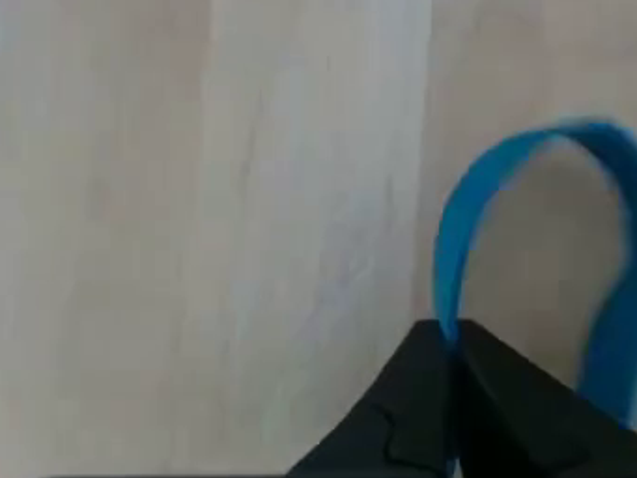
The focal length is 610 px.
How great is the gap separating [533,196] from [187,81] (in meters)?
0.078

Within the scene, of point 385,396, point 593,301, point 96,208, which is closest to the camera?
point 385,396

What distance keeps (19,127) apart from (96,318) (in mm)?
46

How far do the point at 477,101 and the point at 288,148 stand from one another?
0.041m

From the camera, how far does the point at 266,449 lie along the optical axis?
0.127 m

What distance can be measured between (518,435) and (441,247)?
6.0 cm

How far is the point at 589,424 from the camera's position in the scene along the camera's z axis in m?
0.064

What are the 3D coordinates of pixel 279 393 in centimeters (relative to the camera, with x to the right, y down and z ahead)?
(-0.8, 3.2, 12.8)

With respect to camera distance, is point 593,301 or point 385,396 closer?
point 385,396

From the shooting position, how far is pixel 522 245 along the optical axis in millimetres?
120

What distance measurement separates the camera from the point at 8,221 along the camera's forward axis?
5.54 inches

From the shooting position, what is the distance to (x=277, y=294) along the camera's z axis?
5.07 inches

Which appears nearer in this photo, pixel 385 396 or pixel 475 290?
pixel 385 396

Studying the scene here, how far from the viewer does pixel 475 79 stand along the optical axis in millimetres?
124

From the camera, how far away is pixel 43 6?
143mm

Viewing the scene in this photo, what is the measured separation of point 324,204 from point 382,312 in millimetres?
26

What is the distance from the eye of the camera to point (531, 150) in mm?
118

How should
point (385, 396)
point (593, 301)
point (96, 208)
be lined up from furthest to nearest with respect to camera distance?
point (96, 208) → point (593, 301) → point (385, 396)

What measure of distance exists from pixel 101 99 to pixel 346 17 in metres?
0.057

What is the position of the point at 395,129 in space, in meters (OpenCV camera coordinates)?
(0.016, -0.023, 0.126)

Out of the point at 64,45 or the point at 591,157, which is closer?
the point at 591,157

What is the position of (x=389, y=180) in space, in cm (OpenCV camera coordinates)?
(1.5, -1.2, 12.6)

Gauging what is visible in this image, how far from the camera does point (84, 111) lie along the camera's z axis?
139 mm
